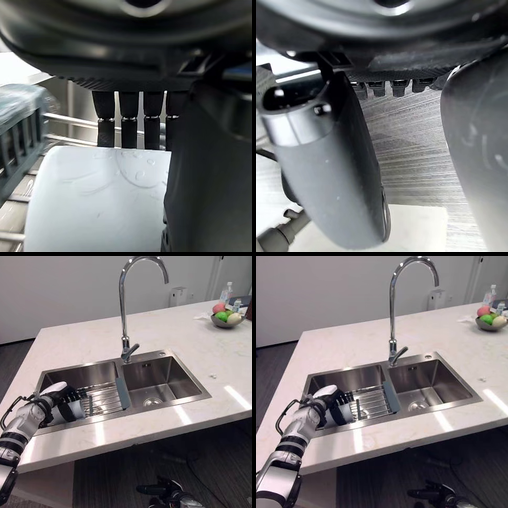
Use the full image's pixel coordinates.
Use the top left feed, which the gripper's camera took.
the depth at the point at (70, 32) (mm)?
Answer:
46 millimetres
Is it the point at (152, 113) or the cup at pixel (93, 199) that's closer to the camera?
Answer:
The cup at pixel (93, 199)
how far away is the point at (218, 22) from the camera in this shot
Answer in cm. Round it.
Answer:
4 centimetres
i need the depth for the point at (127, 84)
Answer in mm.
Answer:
71 millimetres
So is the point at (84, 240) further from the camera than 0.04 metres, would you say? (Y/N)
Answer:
Y
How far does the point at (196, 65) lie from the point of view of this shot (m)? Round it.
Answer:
0.05 metres
